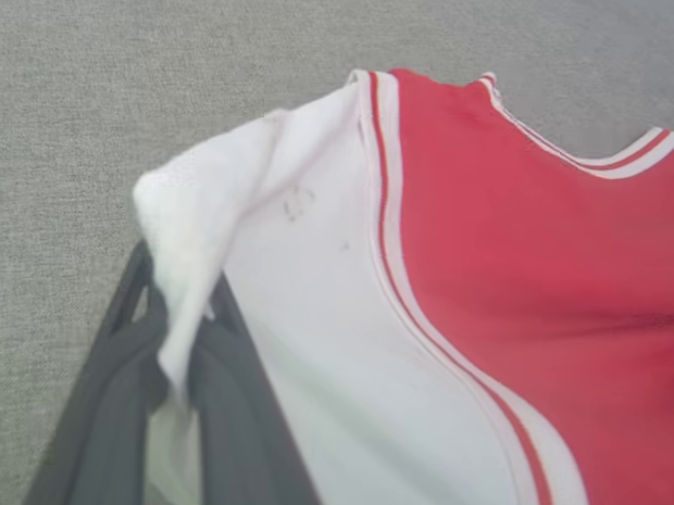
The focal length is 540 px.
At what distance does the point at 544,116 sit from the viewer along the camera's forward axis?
0.989ft

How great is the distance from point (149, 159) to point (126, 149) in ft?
0.034

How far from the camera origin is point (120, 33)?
236 mm

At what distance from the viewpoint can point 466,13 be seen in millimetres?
341

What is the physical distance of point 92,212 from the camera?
0.182 meters

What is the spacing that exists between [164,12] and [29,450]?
215mm

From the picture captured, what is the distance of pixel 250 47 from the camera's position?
258 millimetres

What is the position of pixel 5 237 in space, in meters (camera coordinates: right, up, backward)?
(-0.114, 0.004, -0.165)

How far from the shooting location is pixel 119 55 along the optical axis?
226 mm

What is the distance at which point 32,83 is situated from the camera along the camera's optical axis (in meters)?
0.202

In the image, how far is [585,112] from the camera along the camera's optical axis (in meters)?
0.317

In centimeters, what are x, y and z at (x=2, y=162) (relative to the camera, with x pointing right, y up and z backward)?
(-12.5, 3.4, -17.8)

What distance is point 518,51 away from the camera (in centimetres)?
33.2

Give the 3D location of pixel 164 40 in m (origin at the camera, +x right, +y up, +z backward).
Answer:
(-0.081, 0.103, -0.242)
